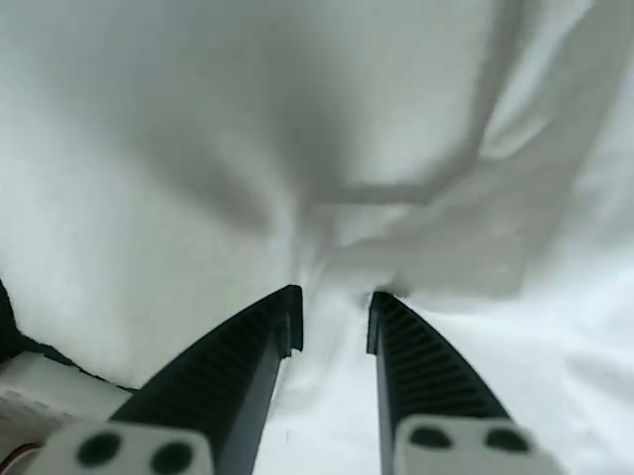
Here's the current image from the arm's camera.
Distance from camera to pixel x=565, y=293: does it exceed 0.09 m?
yes
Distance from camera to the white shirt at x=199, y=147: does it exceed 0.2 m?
no
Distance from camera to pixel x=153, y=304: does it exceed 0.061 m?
yes
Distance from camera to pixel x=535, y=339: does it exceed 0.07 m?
yes
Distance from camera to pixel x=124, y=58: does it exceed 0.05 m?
yes
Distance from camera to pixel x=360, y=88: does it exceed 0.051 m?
yes
